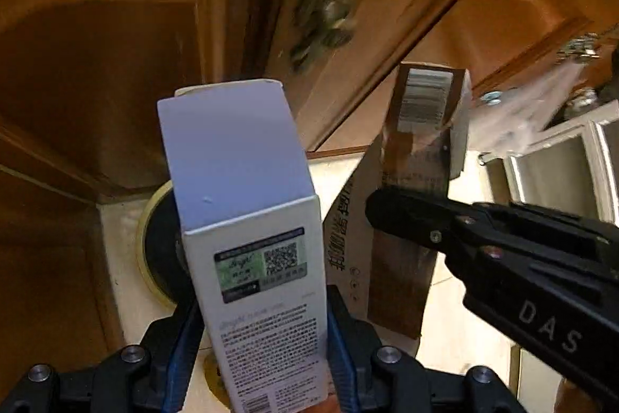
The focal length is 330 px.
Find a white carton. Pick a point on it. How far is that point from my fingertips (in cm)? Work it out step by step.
Where the fingertips would meet: at (262, 296), depth ~ 13.1 cm
White carton: at (246, 197), depth ~ 7.0 cm
Forward = object depth - fingertip depth = 7.0 - 13.1 = -6.1 cm
Right of the fingertips ~ -0.3 cm
Down from the fingertips ~ -3.8 cm
Total distance = sqrt(forward**2 + right**2 + down**2) = sqrt((-6.1)**2 + (-0.3)**2 + (-3.8)**2) = 7.2 cm
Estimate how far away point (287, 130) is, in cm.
7.5
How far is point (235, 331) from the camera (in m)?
0.08
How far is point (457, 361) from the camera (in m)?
0.81
